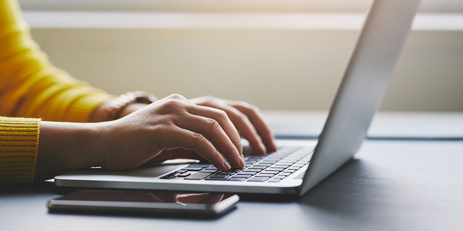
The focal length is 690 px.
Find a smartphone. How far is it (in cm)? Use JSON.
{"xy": [145, 203], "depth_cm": 48.3}
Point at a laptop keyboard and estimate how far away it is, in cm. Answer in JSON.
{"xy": [252, 168], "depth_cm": 58.9}
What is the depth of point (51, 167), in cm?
58.3
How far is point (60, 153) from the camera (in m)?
0.585
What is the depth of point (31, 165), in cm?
57.3
